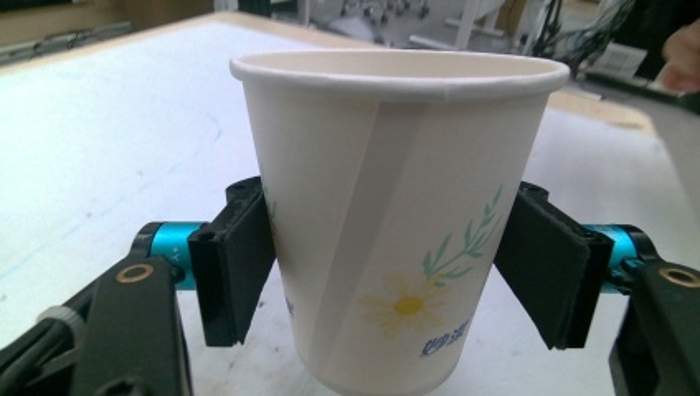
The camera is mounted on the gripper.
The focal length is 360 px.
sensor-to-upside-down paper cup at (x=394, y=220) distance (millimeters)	Upside-down paper cup not visible.
